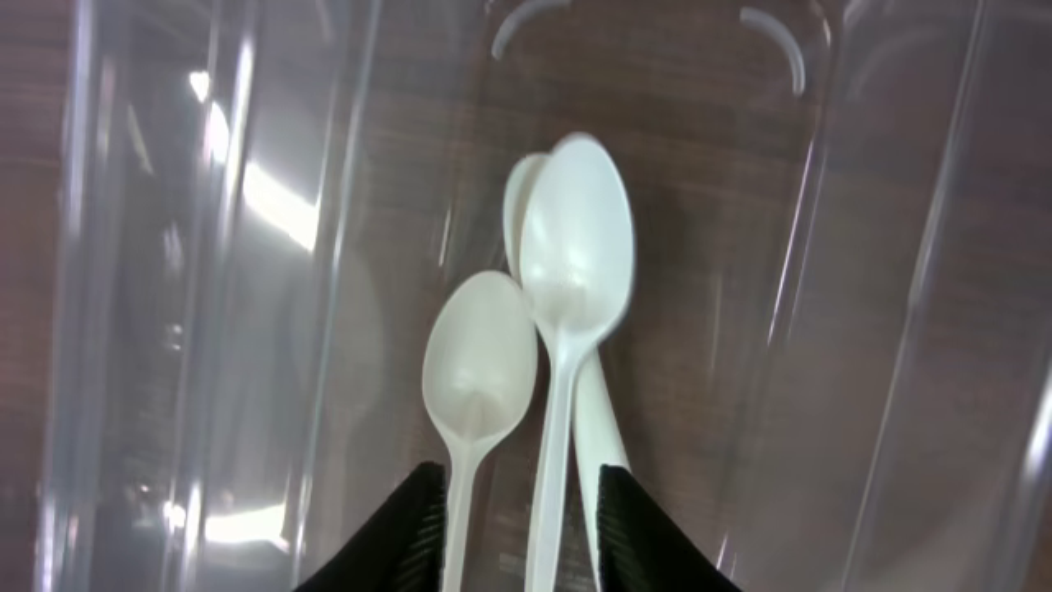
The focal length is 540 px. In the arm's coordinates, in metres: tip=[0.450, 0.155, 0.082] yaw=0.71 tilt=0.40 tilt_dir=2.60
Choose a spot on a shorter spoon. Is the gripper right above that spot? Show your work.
Shorter spoon: pixel (479, 362)
Spot straight below the gripper: (554, 392)
Gap right in the image ≈ -0.025 m
Gap up in the image ≈ 0.009 m
Image right, in the arm's axes = (cos(yaw), sin(yaw)) = (cos(0.71), sin(0.71)) = (0.758, 0.652)
Image up, in the arm's axes = (-sin(yaw), cos(yaw)) = (-0.652, 0.758)
Move = gap right × image right + gap up × image up = -0.025 × (0.758, 0.652) + 0.009 × (-0.652, 0.758) = (-0.025, -0.009) m
Goal = tip + move = (0.450, 0.155) + (-0.025, -0.009) = (0.425, 0.146) m
Distance to move = √((-0.025)² + (-0.009)²) = 0.027 m
Lined up (within 0.02 m)? 0.027 ≥ 0.02, so no
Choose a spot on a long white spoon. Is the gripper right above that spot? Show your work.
Long white spoon: pixel (574, 262)
Spot straight below the gripper: (554, 392)
Gap right in the image ≈ 0.005 m
Gap up in the image ≈ 0.042 m
Image right, in the arm's axes = (cos(yaw), sin(yaw)) = (cos(0.71), sin(0.71)) = (0.758, 0.652)
Image up, in the arm's axes = (-sin(yaw), cos(yaw)) = (-0.652, 0.758)
Move = gap right × image right + gap up × image up = 0.005 × (0.758, 0.652) + 0.042 × (-0.652, 0.758) = (-0.024, 0.035) m
Goal = tip + move = (0.450, 0.155) + (-0.024, 0.035) = (0.426, 0.190) m
Distance to move = √((-0.024)² + 0.035²) = 0.042 m
Lined up (within 0.02 m)? 0.042 ≥ 0.02, so no
